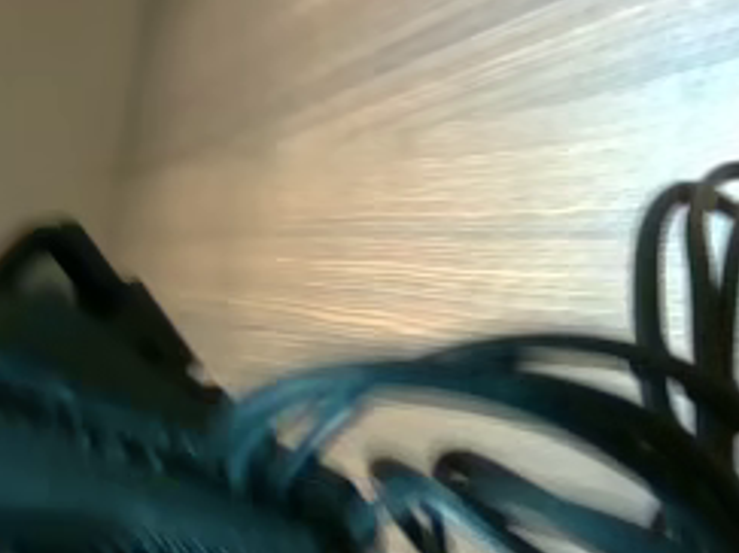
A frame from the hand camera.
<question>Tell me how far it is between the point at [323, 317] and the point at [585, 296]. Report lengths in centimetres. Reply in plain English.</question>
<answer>The direct distance between the point at [323, 317] and the point at [585, 296] works out to 18.9 centimetres.</answer>
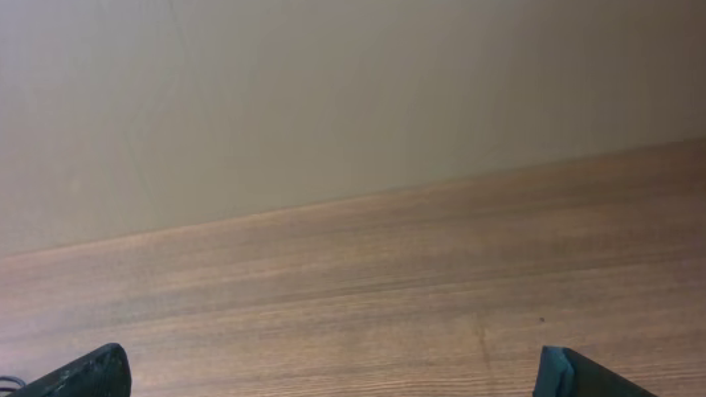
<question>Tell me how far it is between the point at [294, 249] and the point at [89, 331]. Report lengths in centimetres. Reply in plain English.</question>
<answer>The direct distance between the point at [294, 249] and the point at [89, 331] works out to 23.9 centimetres.</answer>
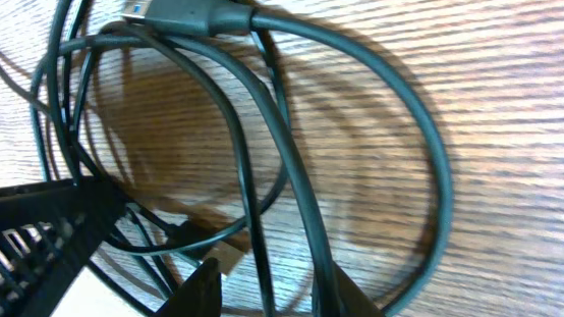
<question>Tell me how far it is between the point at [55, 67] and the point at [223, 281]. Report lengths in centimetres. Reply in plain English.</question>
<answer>The direct distance between the point at [55, 67] and the point at [223, 281] works out to 11.0 centimetres.</answer>
